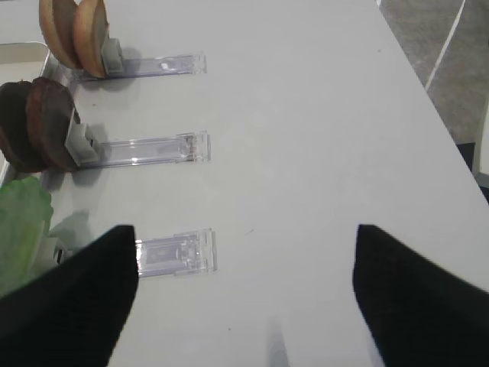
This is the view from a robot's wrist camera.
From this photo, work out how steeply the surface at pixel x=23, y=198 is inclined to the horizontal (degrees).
88 deg.
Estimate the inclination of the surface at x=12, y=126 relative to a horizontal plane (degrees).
77 deg.
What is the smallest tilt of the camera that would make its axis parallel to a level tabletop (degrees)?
55 deg.
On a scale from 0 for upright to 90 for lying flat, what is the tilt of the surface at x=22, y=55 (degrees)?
13 deg.
